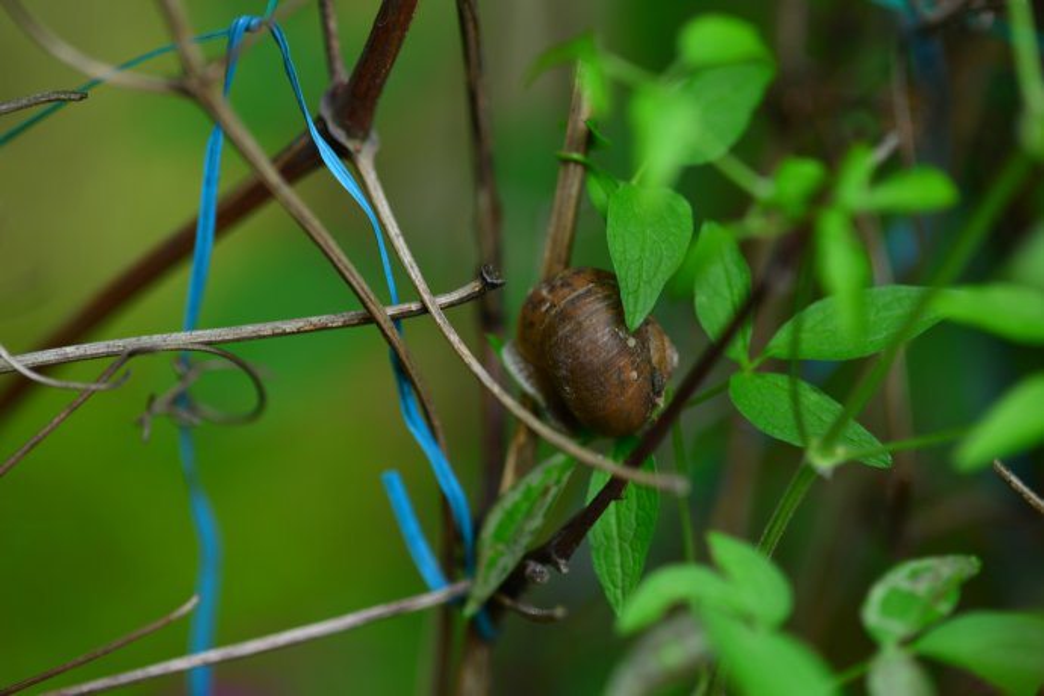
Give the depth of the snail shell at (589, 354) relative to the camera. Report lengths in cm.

About 26.6 centimetres.

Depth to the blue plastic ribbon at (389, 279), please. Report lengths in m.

About 0.275 metres.

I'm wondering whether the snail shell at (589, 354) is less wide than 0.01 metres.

No.

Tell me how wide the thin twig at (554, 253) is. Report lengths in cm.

About 0.5 centimetres.

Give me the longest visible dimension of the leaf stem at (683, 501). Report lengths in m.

About 0.029 metres.

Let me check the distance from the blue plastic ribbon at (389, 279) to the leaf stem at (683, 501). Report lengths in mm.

About 68 millimetres.

